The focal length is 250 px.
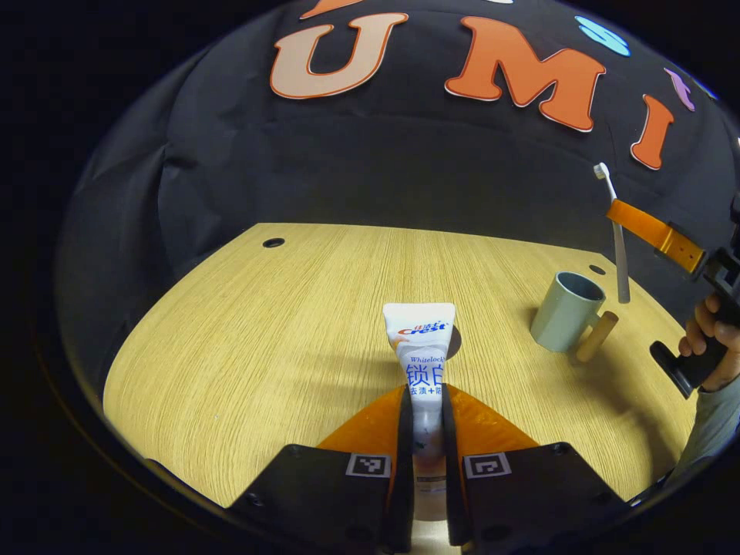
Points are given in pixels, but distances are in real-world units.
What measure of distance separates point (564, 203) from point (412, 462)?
30.12 inches

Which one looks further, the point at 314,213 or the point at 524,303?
the point at 314,213

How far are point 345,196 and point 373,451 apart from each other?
64.1 centimetres

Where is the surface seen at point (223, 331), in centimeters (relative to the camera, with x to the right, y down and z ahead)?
(-20.8, 8.1, 29.5)

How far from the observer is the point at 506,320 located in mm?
312

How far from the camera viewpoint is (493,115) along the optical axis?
0.403 meters

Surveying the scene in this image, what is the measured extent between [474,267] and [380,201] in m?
0.320

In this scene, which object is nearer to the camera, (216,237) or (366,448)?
(366,448)

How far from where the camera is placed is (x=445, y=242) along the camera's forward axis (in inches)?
22.43

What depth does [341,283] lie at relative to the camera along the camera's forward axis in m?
0.403

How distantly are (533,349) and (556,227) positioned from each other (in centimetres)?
54.5

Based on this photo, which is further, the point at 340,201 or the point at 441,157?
the point at 340,201

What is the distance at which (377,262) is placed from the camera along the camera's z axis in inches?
18.51

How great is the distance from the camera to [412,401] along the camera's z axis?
0.377 ft

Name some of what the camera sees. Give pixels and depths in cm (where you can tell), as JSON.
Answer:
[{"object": "toothpaste", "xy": [419, 347], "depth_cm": 13.9}, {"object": "toothbrush", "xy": [617, 239]}, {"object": "table", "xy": [250, 324], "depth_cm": 31.1}, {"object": "coaster", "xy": [455, 341]}, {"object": "cup", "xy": [566, 312], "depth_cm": 21.6}]

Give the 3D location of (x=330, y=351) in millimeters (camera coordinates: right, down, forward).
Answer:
(-49, 96, 272)

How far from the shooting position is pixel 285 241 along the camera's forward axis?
22.20 inches

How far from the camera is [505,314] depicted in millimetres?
324
